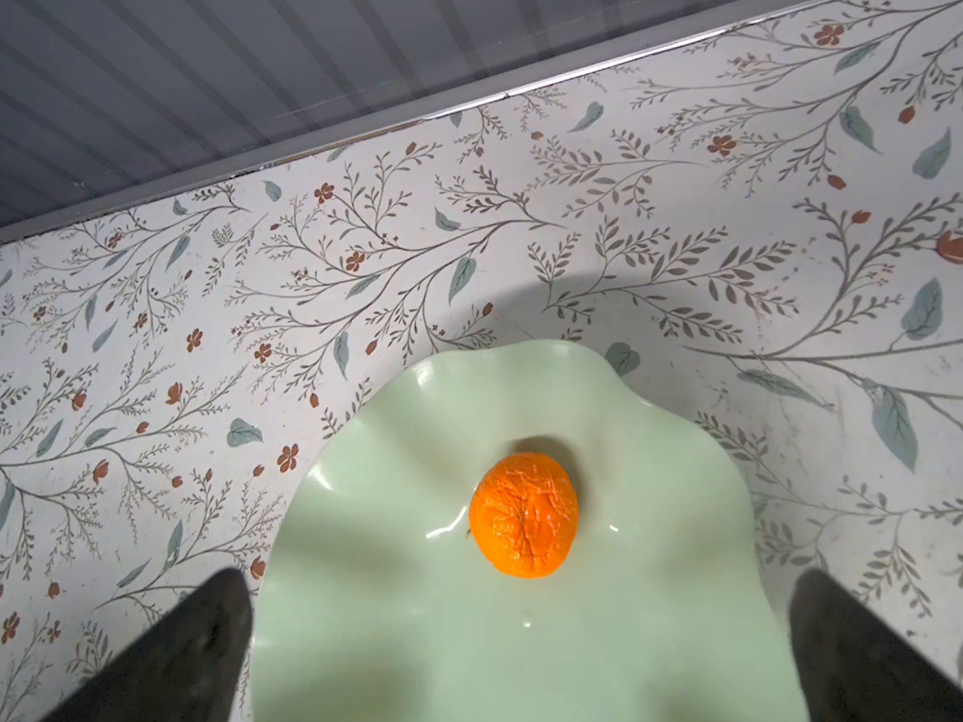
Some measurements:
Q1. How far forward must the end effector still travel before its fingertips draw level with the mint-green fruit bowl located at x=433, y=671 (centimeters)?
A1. 10 cm

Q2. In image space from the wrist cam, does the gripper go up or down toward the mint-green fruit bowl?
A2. Down

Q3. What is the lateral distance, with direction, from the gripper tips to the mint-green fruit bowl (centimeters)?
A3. 4 cm left

